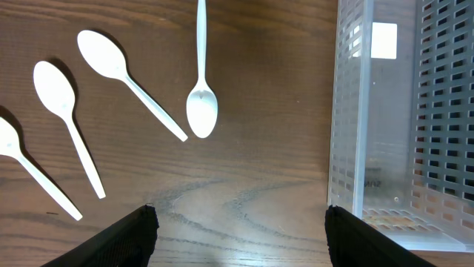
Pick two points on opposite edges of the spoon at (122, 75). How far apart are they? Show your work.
Real size ≈ 17.5 cm
Edge pixels: (79, 32), (186, 139)
Apparent size = sqrt((186 - 79)^2 + (139 - 32)^2) = 151 px
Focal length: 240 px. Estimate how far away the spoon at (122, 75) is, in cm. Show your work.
Distance from the camera = focal length * real size / apparent size = 240 * 17.5 / 151 = 27.8 cm
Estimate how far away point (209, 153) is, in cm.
29.5
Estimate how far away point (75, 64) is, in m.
0.285
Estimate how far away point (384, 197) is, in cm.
30.7
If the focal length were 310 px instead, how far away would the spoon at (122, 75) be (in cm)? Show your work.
Distance from the camera = focal length * real size / apparent size = 310 * 17.5 / 151 = 35.9 cm
